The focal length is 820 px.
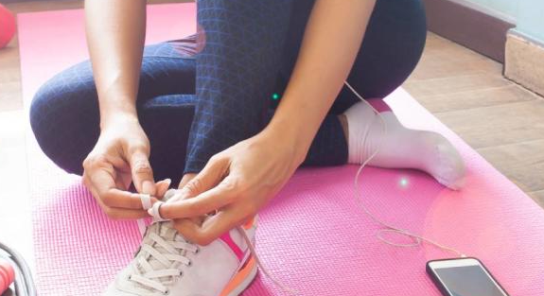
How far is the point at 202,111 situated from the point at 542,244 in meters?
0.53

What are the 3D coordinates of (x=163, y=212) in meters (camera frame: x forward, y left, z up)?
(0.84, 0.11, -0.07)

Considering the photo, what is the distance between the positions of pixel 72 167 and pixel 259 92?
17.7 inches

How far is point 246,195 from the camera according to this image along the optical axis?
2.83 ft

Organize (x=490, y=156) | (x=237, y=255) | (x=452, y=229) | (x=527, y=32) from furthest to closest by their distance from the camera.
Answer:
1. (x=527, y=32)
2. (x=490, y=156)
3. (x=452, y=229)
4. (x=237, y=255)

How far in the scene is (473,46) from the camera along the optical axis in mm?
2246

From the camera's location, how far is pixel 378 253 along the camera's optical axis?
3.69 ft

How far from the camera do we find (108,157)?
907 millimetres

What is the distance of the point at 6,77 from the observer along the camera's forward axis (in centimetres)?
204

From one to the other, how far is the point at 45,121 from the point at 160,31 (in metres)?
1.16

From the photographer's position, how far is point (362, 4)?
3.28ft

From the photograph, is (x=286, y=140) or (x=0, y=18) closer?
(x=286, y=140)

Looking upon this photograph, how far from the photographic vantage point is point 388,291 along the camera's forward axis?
3.40 feet

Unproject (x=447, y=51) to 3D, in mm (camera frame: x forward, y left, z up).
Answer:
(2248, -483, 265)

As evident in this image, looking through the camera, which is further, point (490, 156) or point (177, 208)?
point (490, 156)

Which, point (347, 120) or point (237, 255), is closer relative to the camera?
point (237, 255)

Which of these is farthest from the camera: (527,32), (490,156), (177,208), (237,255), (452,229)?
(527,32)

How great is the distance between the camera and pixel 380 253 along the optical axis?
44.2 inches

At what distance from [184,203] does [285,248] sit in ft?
1.09

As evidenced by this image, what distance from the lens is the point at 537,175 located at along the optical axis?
141 cm

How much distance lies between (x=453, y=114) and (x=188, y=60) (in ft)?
2.24

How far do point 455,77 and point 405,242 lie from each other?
95cm

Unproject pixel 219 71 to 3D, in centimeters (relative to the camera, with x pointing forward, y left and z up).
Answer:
(94, 6, 9)
